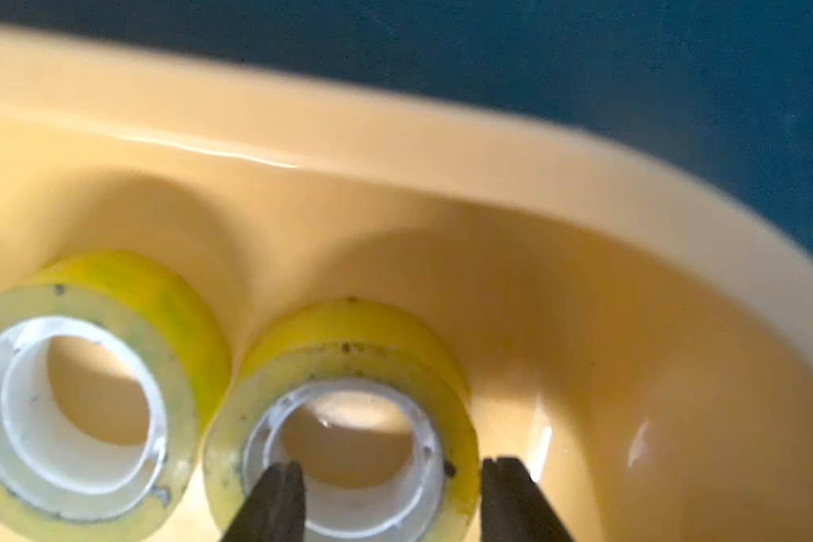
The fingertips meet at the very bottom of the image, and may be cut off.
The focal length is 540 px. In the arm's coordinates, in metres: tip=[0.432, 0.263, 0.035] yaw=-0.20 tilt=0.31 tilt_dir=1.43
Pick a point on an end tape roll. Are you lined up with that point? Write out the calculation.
End tape roll: at (345, 446)
Where the gripper would land: (380, 513)
Error right in the picture ≈ -0.007 m
Error up in the picture ≈ 0.005 m
Picture right, in the arm's axes = (cos(yaw), sin(yaw)) = (cos(-0.20), sin(-0.20)) = (0.980, -0.199)
Picture up, in the arm's axes = (-sin(yaw), cos(yaw)) = (0.199, 0.980)
Move = error right * picture right + error up * picture up = -0.007 * (0.980, -0.199) + 0.005 * (0.199, 0.980) = (-0.006, 0.006) m
Goal = tip + move = (0.432, 0.263) + (-0.006, 0.006) = (0.426, 0.269) m
Length of the move = sqrt((-0.006)^2 + 0.006^2) = 0.008 m
Lined up (within 0.02 m)? 0.008 < 0.02, so yes
